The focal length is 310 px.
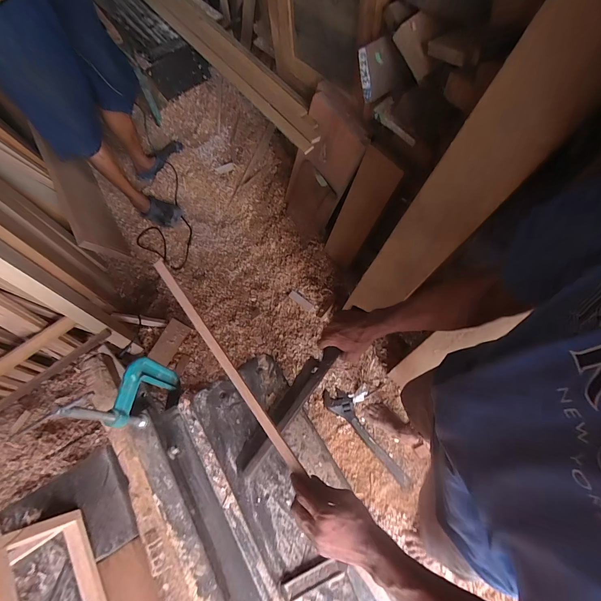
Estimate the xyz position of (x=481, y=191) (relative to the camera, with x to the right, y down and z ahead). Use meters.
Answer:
(0.357, -0.215, 0.614)

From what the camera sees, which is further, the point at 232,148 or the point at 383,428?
the point at 232,148

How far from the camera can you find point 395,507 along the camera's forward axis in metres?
1.137

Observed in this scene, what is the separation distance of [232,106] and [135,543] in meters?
1.756

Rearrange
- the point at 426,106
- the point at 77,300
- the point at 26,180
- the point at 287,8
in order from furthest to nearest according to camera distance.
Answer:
the point at 26,180, the point at 77,300, the point at 287,8, the point at 426,106

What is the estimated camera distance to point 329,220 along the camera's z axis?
1.495m

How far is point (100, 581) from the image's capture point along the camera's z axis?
1.704ft

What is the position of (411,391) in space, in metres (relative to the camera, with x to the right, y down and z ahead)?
(0.309, 0.253, 0.873)

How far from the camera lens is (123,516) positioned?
0.564 metres

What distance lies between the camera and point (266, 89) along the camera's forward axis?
3.609 ft

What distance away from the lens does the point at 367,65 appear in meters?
0.754

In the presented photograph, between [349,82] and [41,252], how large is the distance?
114.9 cm

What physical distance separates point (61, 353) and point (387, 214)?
58.58 inches

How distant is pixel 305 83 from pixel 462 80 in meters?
0.646

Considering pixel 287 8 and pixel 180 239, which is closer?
pixel 287 8

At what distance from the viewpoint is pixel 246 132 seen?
1605 millimetres

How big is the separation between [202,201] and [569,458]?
5.592ft

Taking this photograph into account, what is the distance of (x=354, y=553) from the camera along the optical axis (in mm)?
408

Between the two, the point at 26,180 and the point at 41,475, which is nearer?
the point at 41,475

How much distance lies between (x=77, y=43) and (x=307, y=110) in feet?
2.480

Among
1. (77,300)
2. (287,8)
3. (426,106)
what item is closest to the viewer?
(426,106)

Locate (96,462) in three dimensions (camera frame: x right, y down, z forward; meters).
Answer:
(-0.393, 0.311, 0.601)

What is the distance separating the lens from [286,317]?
1423 mm
